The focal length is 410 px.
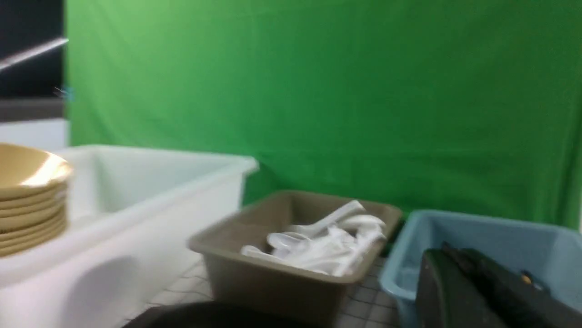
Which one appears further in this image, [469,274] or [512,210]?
[512,210]

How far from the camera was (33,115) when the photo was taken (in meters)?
1.167

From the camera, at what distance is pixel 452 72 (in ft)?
2.016

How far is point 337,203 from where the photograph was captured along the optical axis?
0.710 meters

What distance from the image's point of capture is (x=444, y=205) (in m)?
0.660

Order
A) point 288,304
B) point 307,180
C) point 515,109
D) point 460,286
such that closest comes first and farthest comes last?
point 460,286 → point 288,304 → point 515,109 → point 307,180

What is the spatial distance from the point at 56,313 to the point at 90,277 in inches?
1.85

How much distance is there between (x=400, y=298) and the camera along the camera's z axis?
16.21 inches

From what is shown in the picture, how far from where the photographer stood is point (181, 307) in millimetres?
509

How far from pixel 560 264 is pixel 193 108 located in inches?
26.36

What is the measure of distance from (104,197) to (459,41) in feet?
2.385

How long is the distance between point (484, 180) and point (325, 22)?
13.88 inches

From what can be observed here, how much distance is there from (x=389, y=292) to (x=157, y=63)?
0.636 meters

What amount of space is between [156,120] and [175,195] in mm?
339

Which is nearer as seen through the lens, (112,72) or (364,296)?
(364,296)

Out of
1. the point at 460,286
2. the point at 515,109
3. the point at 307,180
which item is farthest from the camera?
the point at 307,180

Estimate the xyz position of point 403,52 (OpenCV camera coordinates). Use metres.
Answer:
(0.159, -0.183, 0.635)

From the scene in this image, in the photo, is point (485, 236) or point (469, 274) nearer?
point (469, 274)

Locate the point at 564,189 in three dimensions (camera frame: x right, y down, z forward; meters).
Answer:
(0.381, 0.026, 0.596)

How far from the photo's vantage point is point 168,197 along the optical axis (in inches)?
21.32

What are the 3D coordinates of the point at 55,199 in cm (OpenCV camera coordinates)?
(-31.4, 3.6, 53.3)

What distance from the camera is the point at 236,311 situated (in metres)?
0.511

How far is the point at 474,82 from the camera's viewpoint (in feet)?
1.989
